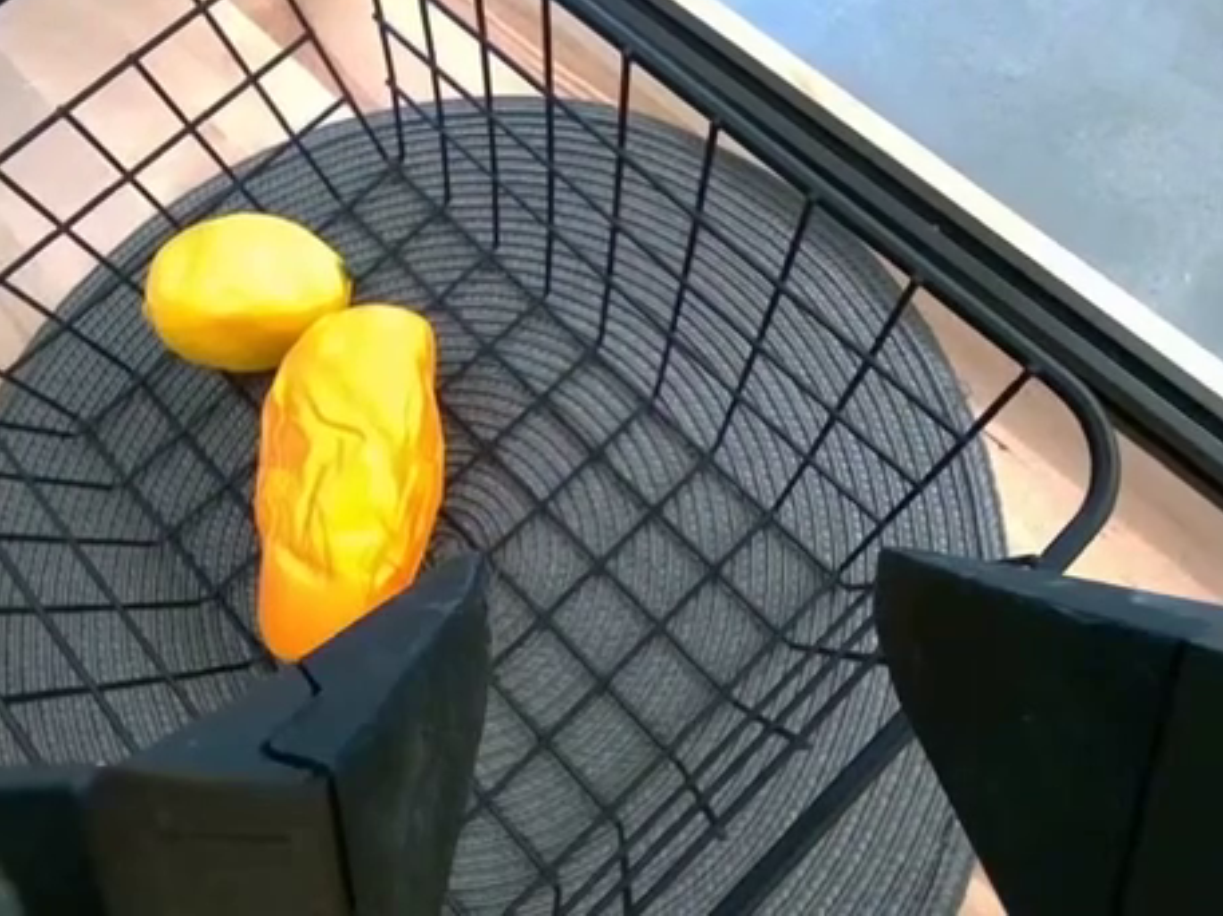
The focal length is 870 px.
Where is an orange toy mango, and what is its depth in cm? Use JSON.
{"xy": [351, 432], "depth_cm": 25.9}
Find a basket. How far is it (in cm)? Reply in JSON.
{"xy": [707, 582], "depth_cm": 28.4}
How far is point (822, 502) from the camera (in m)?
0.291
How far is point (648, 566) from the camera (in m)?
0.289
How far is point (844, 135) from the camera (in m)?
0.321
